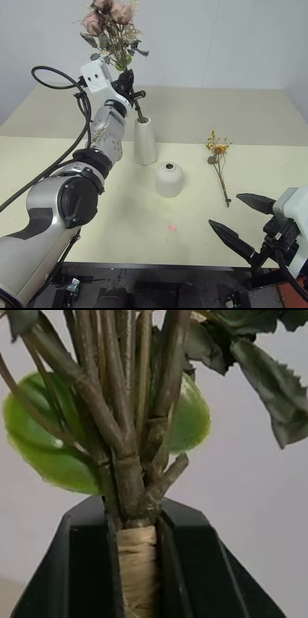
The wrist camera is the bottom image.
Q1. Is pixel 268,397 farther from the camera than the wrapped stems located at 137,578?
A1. Yes

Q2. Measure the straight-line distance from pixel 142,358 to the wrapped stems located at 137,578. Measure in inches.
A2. I get 1.5 in.

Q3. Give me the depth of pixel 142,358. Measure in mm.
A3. It's roughly 90 mm from the lens.

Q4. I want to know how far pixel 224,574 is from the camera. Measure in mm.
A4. The camera is 73 mm from pixel 224,574.

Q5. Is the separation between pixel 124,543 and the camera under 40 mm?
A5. No

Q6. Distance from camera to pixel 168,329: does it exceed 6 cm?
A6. Yes

